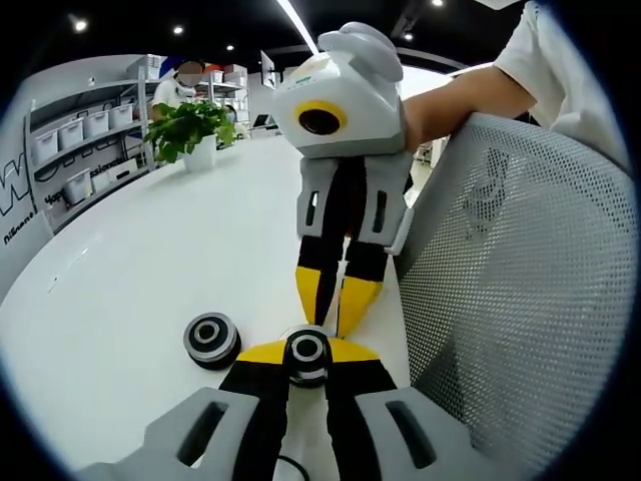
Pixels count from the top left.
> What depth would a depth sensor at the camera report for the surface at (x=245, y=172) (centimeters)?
56.5 cm
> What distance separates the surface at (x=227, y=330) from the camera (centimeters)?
13.3 cm
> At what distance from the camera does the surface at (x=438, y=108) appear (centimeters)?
16.1 cm
